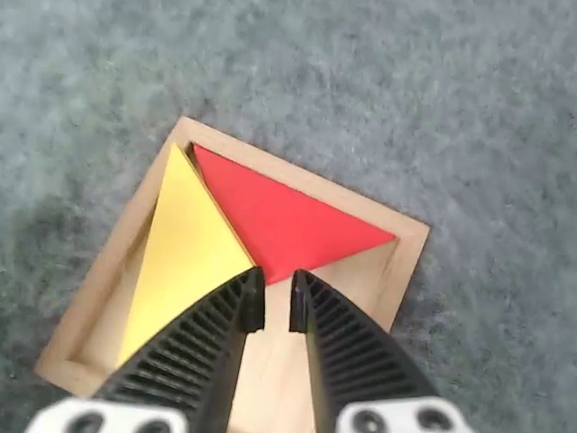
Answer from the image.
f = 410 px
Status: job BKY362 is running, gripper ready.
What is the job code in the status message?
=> BKY362
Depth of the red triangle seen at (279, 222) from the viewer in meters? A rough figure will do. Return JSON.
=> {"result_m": 0.18}
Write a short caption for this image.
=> A robot gripper above a wooden tray with red and yellow triangle pieces.
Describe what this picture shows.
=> A black two-fingered gripper reaches over a square wooden tray holding a yellow triangle and a red triangle, on a mottled grey-green surface.
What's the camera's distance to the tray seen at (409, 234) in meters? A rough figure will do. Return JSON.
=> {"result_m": 0.18}
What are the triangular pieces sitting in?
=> a wooden tray
